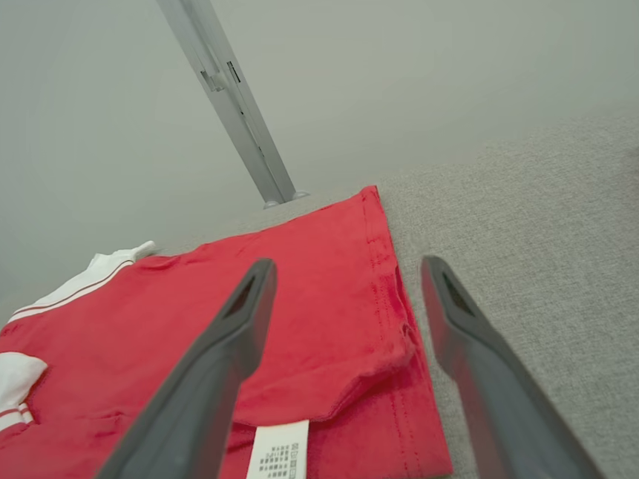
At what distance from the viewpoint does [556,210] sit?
239mm

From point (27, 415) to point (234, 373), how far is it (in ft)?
0.895

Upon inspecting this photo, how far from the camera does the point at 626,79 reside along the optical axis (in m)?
0.565

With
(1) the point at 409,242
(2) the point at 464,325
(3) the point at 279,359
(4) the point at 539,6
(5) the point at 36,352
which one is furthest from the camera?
(4) the point at 539,6

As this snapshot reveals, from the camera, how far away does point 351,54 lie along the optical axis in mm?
586

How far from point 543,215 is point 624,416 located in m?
0.138

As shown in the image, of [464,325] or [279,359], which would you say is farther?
[279,359]

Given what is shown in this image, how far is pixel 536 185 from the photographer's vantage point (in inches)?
10.62

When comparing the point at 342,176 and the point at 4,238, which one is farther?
the point at 4,238

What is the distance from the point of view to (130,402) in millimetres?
232

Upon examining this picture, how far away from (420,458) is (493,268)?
0.393 ft

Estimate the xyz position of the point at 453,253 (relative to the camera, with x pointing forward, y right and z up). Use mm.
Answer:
(242, 90, -9)

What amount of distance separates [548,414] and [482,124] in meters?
0.662

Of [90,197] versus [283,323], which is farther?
[90,197]

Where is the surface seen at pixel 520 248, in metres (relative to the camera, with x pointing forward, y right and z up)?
(0.224, 0.126, -0.005)

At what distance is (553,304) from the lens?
185 millimetres

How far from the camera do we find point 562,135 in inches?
12.84

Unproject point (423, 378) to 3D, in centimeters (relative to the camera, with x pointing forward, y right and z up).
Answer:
(17.5, 5.1, -6.7)

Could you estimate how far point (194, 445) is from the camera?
0.061m

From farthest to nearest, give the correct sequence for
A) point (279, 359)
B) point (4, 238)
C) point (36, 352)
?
point (4, 238) > point (36, 352) > point (279, 359)

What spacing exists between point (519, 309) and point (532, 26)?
1.809 ft

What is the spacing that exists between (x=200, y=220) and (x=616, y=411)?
2.511ft

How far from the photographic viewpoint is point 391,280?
23.0 centimetres
